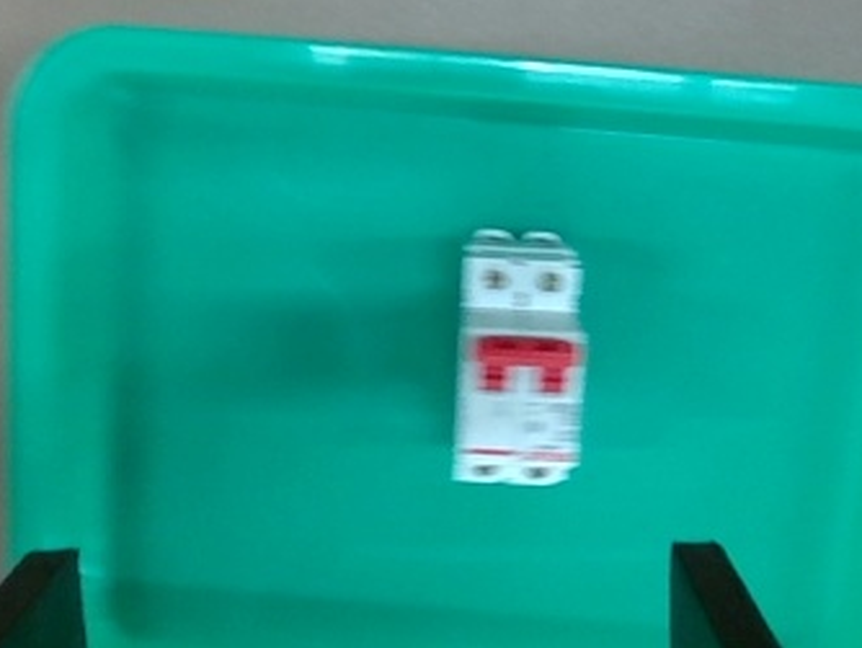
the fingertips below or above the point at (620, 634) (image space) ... above
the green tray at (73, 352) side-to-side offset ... left by 12 cm
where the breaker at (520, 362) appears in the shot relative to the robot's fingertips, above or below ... above
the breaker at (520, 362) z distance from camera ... 30 cm
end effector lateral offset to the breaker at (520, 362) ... right by 4 cm
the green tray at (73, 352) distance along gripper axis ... 19 cm
